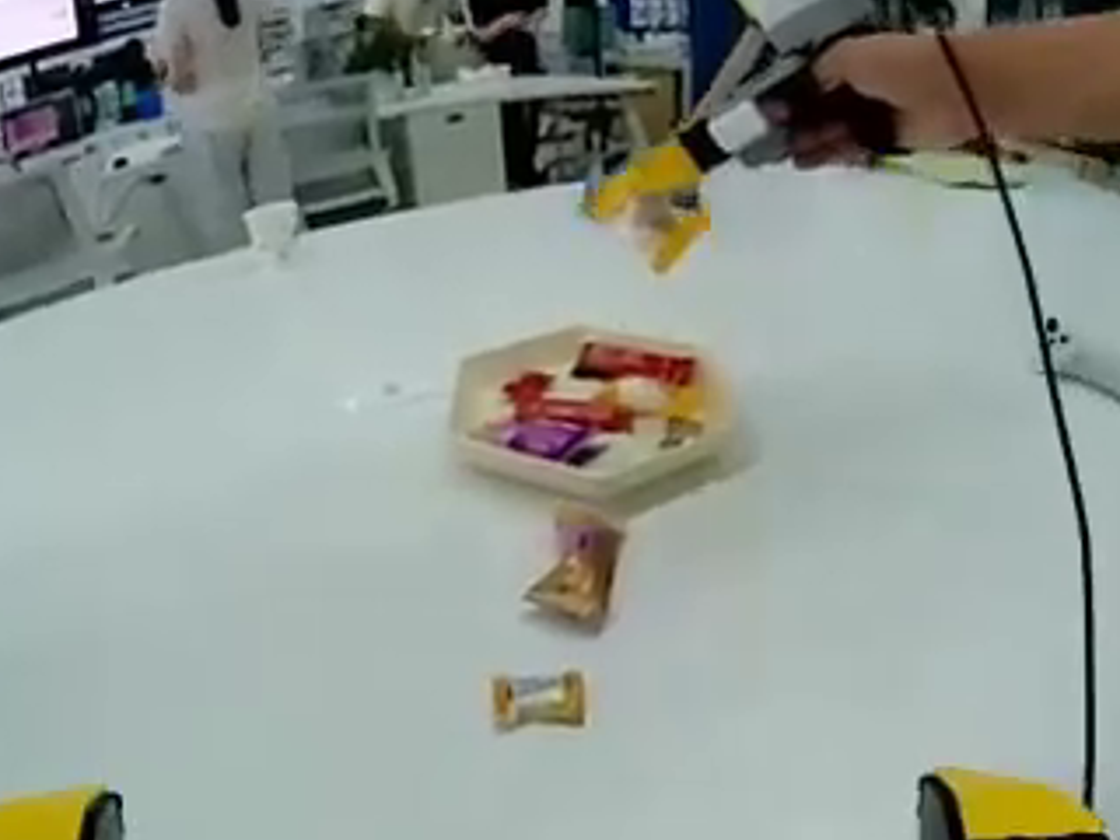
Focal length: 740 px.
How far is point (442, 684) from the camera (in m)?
0.345
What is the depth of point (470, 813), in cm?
28.2
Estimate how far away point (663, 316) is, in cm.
69.7
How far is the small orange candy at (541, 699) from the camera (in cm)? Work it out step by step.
Actual size ≈ 4.3 cm
Endpoints: (491, 702), (585, 697)
Size in the image = √((585 - 491)² + (702 - 697)²) = 94 px
Distance from the camera = focal length · actual size / size in the image = 740 · 4.3 / 94 = 33.9 cm
